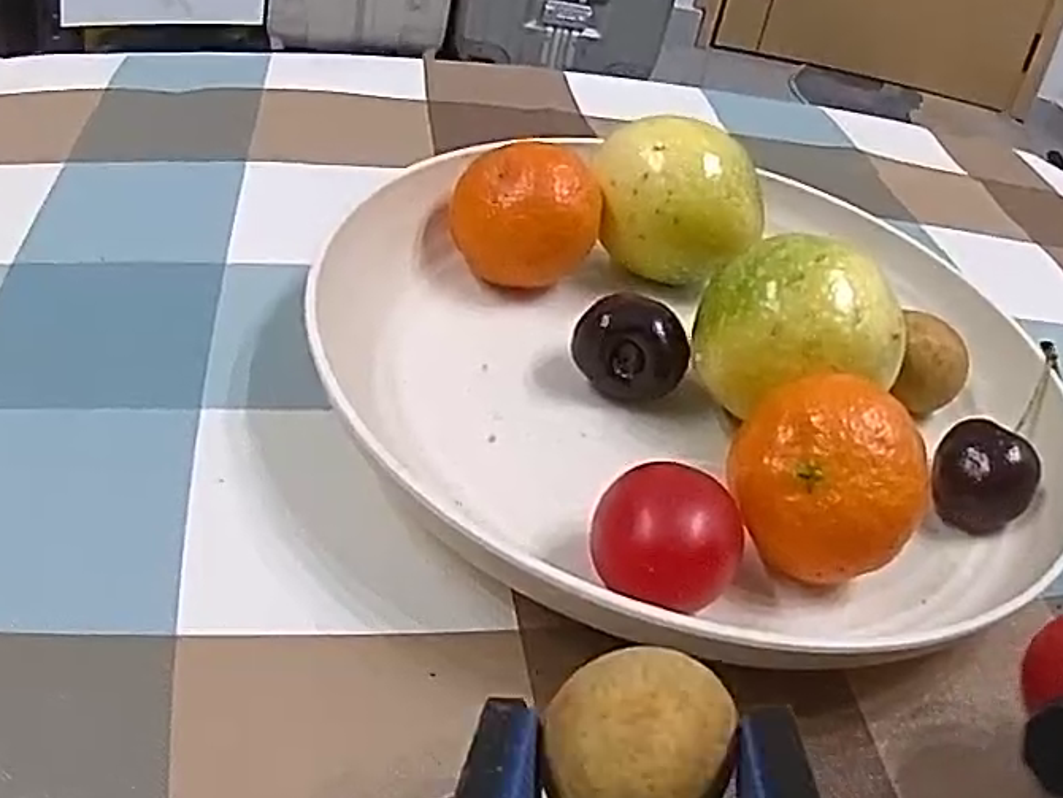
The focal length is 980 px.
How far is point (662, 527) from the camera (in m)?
0.174
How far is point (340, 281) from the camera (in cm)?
21.8
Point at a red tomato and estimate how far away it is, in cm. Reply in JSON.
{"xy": [667, 525], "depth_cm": 17.4}
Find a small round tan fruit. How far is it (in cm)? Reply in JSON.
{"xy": [641, 727], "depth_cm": 11.4}
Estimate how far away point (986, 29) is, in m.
2.074
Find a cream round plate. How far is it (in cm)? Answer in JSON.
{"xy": [456, 383], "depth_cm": 23.0}
